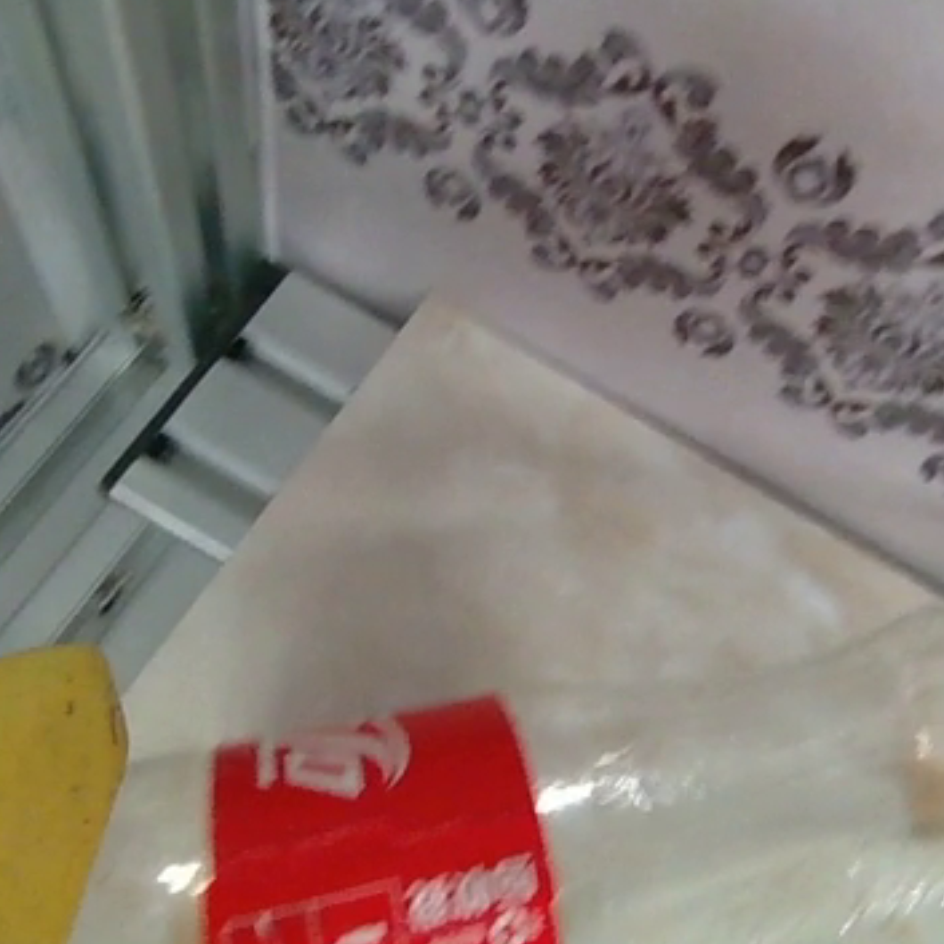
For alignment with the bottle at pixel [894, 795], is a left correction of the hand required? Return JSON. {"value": false}
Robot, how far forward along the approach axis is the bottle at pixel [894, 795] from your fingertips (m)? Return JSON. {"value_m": 0.088}
